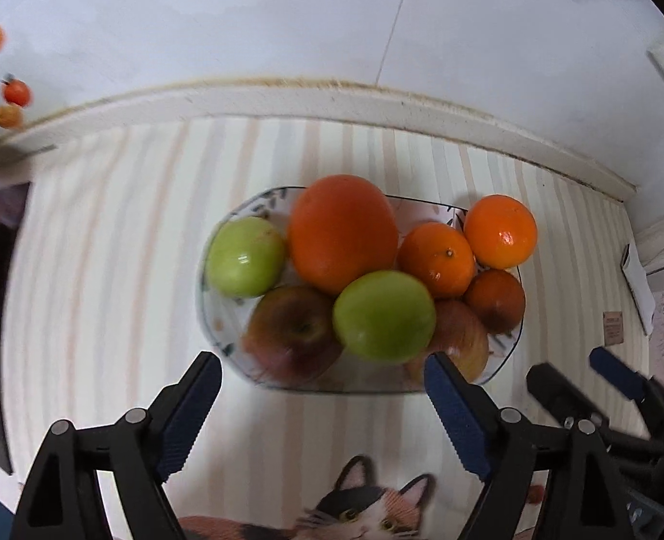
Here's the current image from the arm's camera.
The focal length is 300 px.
Q: Which is closest to the camera between the spot at pixel x=275, y=307 and the striped mat at x=102, y=282? Return JSON.
A: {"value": "spot at pixel x=275, y=307"}
Q: Need the closer of the spot at pixel x=287, y=26 and the spot at pixel x=310, y=76 to the camera. Return JSON.
A: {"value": "spot at pixel x=287, y=26"}
Q: What's the spatial distance between the spot at pixel x=451, y=246 and the striped mat at x=102, y=282, in meters? Return JSON.
A: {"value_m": 0.307}
Q: How far away does the spot at pixel x=113, y=132 sit from the point where this was shot, in meters? Return JSON.
A: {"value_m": 0.260}
Q: i need the depth for the spot at pixel x=451, y=246
Use meters. Return JSON.
A: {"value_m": 0.205}
Q: Tell which is farther away: the spot at pixel x=435, y=430 or the spot at pixel x=388, y=331. Return JSON.
A: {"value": "spot at pixel x=435, y=430"}
Q: How far do you reckon the spot at pixel x=287, y=26 is from the spot at pixel x=435, y=430, in meters? Return JSON.
A: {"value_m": 0.373}
Q: Give me the direct distance from the spot at pixel x=388, y=331 to the spot at pixel x=275, y=307. Use meters. Return JSON.
A: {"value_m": 0.068}
